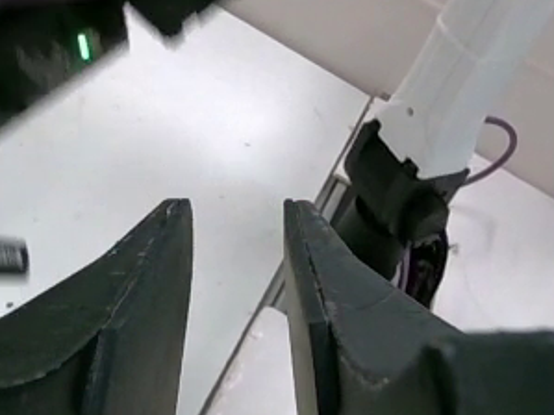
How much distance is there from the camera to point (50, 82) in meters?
0.290

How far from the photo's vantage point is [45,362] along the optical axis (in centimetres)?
7.1

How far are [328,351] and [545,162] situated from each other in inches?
33.70

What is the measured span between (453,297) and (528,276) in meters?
0.118

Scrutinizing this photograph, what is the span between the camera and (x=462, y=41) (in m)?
0.461

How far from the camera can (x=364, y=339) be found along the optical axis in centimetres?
7.8

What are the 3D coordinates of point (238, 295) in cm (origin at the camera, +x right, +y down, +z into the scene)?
(-3.1, 6.8, 57.5)

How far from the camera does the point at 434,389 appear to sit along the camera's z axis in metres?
0.037

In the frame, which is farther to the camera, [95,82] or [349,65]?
[349,65]

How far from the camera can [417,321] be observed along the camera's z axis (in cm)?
8.5

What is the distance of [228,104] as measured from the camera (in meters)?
0.748

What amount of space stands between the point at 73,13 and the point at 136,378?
0.697 ft

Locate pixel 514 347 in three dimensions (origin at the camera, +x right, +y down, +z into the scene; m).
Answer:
(0.011, 0.007, 0.035)

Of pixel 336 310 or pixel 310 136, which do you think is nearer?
pixel 336 310

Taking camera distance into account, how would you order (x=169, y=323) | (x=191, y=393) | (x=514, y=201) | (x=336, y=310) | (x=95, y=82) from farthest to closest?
(x=514, y=201)
(x=95, y=82)
(x=191, y=393)
(x=169, y=323)
(x=336, y=310)

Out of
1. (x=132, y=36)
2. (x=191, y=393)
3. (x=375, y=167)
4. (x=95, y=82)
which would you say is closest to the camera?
(x=191, y=393)

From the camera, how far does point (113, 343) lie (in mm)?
82

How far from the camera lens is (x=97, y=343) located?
7.9 cm

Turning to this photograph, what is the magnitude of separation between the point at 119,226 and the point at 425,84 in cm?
25.8

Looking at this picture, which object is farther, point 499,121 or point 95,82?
point 499,121

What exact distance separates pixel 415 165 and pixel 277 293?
0.511ft

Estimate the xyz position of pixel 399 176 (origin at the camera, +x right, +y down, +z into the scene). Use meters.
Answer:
(0.090, -0.023, 0.539)

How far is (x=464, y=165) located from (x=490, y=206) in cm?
28.9
